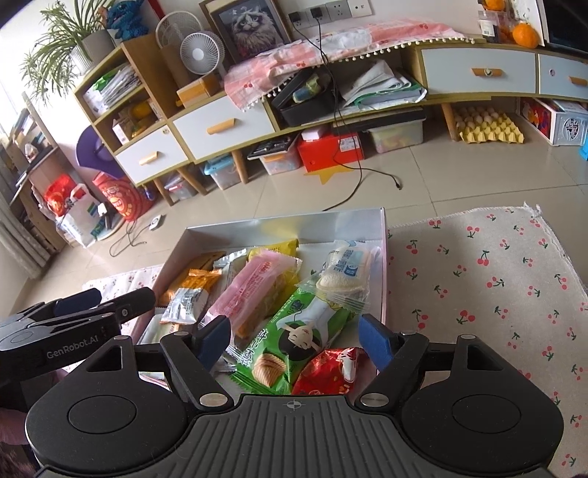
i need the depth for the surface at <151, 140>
0.933 m

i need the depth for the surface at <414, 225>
0.271 m

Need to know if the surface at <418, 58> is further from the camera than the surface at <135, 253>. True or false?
false

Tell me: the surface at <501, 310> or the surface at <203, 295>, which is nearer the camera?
the surface at <501, 310>

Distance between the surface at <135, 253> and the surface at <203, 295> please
1.069 m

